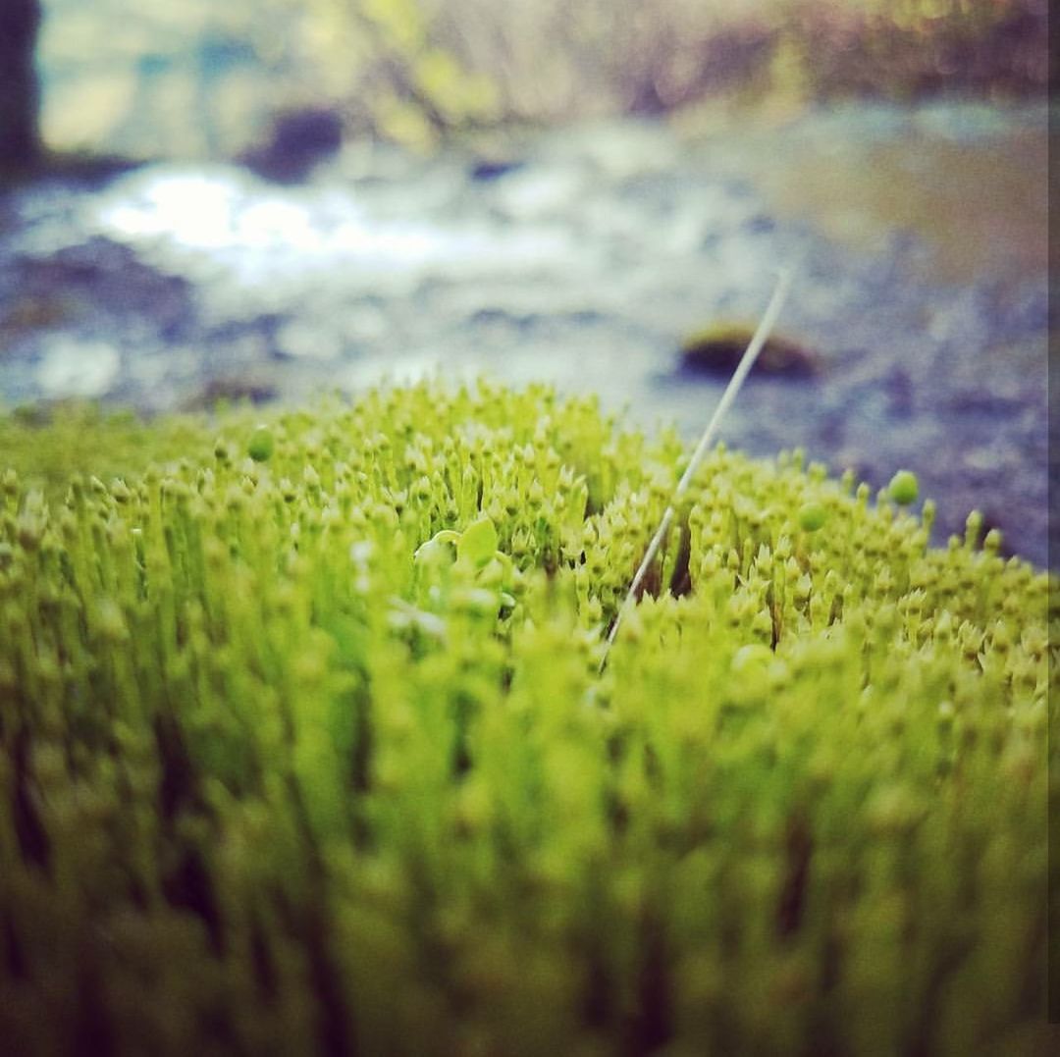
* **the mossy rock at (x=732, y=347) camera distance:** 2.7 metres
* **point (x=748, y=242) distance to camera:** 3.3 metres
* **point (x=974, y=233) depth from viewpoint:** 3.2 metres
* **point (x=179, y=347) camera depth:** 3.0 metres
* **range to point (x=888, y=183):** 3.4 metres
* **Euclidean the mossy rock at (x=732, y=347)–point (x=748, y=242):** 0.7 metres
